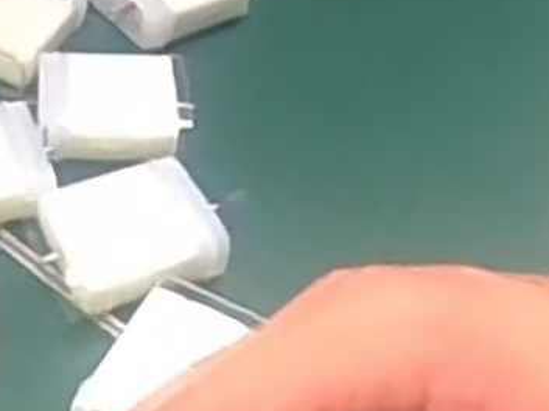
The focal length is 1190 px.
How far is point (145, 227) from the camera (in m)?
0.352
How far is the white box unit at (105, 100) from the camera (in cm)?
40.1
